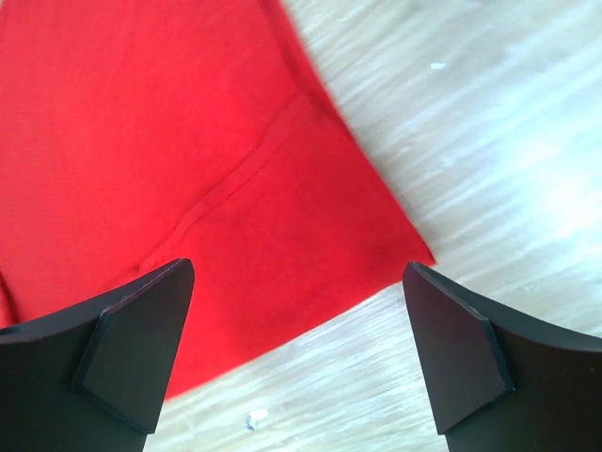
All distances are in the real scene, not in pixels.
Q: Could you work out the distance between the spot at (446, 305) and the spot at (44, 24)?
A: 0.364 m
Q: Could you work out the distance between the spot at (546, 227) and the spot at (454, 319)?
A: 0.148 m
Q: Could you work out the distance between the spot at (243, 347) and the spot at (525, 367)?
A: 0.247 m
Q: So how far away from us is the spot at (454, 319) in this picture?
A: 0.102 m
Q: What distance separates the spot at (525, 435) from the camera?
A: 0.073 m
Q: please estimate depth for the spot at (525, 367)
A: 0.070 m
